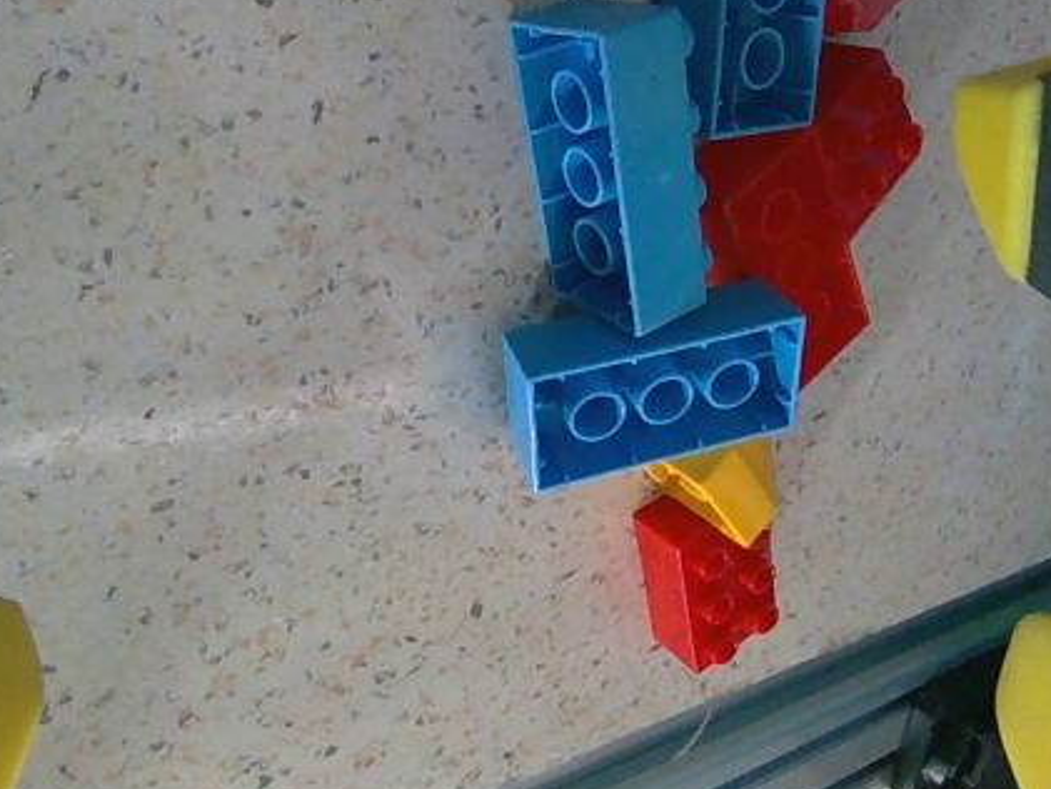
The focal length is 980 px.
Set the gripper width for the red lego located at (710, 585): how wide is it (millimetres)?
35 millimetres.
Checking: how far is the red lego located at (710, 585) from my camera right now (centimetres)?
26 centimetres.
